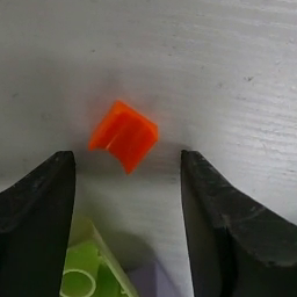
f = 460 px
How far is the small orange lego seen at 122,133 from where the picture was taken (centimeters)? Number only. 13.9
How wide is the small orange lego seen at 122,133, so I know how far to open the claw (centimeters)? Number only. 1.8
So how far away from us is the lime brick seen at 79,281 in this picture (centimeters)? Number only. 14.6
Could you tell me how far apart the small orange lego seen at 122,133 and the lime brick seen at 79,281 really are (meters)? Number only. 0.050
